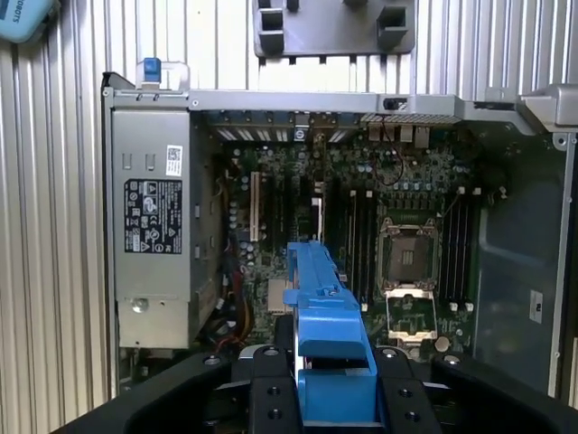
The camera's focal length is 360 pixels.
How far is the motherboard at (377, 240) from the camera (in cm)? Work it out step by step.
Actual size ≈ 32.0 cm
Opposite edges: (229, 231), (476, 246)
Apparent size = √((476 - 229)² + (246 - 231)²) = 247 px
Depth = focal length · actual size / apparent size = 360 · 32.0 / 247 = 46.6 cm
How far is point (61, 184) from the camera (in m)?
0.484
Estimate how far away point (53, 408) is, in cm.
51.0
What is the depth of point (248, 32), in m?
0.462
